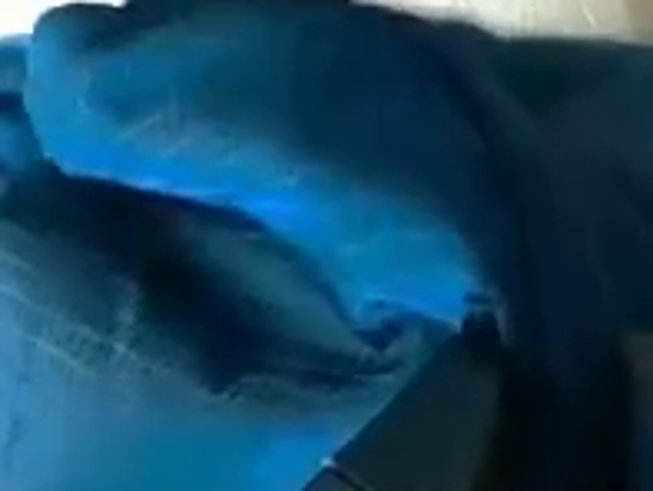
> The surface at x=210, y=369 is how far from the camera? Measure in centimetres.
14.1 centimetres.
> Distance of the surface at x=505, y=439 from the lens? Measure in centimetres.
9.1 centimetres.
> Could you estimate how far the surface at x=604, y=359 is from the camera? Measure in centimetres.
10.3 centimetres.
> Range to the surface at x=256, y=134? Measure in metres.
0.122 metres.
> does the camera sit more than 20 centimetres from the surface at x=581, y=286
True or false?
False.
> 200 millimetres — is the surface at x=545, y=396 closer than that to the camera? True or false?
True.
